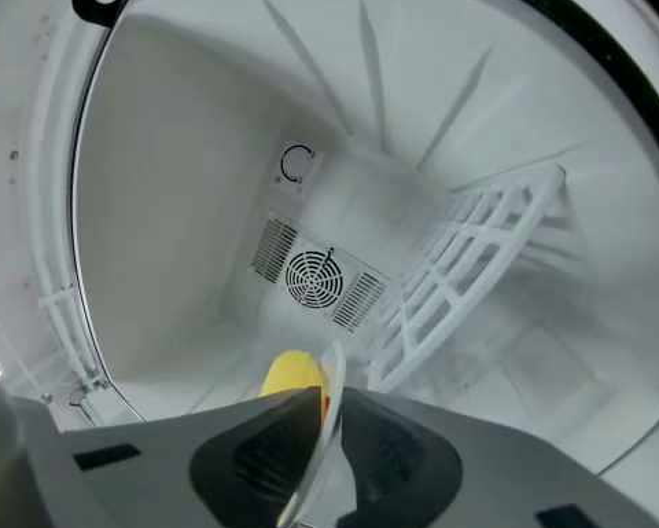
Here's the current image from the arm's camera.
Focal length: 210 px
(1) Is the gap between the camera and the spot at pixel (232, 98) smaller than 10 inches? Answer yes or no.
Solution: yes
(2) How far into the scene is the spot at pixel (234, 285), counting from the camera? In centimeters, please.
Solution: 32.0 centimeters
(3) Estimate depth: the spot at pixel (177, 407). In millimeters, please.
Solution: 189 millimeters
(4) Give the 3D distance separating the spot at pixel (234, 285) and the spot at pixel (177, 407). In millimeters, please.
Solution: 197 millimeters
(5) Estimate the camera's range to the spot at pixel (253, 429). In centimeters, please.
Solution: 5.6 centimeters
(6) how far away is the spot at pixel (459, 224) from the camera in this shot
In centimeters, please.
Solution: 13.9 centimeters
